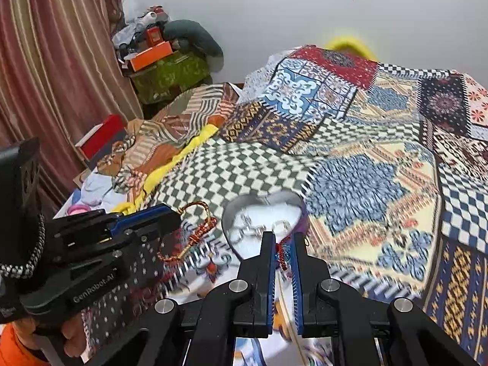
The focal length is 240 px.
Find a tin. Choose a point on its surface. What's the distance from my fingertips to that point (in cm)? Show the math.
Where the fingertips would meet: pixel (279, 246), depth ≈ 12.9 cm
Tin: pixel (263, 210), depth ≈ 28.9 cm
Forward = object depth - fingertip depth = 28.9 - 12.9 = 16.0 cm
Right of the fingertips ≈ -1.9 cm
Down from the fingertips ≈ -0.1 cm
Distance = sqrt(forward^2 + right^2 + down^2) = sqrt(16.0^2 + (-1.9)^2 + (-0.1)^2) = 16.1 cm
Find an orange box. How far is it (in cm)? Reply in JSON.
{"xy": [150, 55], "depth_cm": 117.3}
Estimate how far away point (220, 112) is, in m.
0.954
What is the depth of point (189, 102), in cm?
104.4
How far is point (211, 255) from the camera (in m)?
0.278
